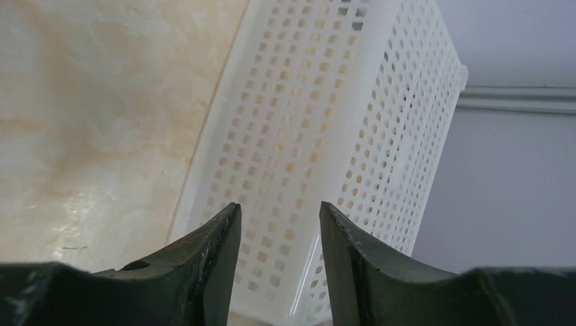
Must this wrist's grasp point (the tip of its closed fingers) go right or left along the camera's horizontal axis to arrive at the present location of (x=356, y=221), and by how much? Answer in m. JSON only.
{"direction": "right", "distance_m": 0.056}

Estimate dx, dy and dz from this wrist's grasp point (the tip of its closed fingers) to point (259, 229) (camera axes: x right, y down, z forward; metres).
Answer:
(-0.016, 0.024, 0.053)

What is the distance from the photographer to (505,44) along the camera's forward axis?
1.069 feet

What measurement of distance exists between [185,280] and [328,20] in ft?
0.66

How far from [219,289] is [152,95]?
14.7 cm

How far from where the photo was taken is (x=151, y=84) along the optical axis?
0.19 m

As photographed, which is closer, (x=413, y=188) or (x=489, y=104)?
(x=413, y=188)

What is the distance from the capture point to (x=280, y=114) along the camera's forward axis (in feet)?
0.69

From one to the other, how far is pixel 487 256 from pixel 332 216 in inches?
15.80

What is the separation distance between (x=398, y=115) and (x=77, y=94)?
0.22 m

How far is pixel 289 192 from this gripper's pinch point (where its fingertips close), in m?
0.05

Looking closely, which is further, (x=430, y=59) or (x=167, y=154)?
(x=430, y=59)

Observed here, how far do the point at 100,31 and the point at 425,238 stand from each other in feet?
1.56

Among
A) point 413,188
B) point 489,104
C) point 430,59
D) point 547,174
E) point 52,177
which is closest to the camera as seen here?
point 52,177

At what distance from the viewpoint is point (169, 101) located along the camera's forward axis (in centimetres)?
20.3

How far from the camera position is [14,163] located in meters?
0.15

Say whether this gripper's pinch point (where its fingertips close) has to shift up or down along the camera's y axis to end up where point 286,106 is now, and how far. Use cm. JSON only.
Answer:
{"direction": "up", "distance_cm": 6.2}

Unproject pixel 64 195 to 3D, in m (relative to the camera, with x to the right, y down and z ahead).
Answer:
(-0.131, 0.018, 0.170)

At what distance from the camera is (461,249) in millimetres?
424

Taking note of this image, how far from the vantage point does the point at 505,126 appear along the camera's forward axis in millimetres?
420

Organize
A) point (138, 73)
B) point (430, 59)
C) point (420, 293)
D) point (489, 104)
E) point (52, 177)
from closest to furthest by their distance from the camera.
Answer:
point (420, 293) < point (52, 177) < point (138, 73) < point (430, 59) < point (489, 104)

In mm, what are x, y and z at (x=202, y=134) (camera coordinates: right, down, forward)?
(-66, -23, 226)

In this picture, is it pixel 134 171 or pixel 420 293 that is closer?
pixel 420 293

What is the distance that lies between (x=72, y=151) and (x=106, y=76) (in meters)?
0.05

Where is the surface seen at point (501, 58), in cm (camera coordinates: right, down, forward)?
(26.0, -12.9, 35.3)

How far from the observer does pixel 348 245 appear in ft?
0.28

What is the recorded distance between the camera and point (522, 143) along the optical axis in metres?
0.40
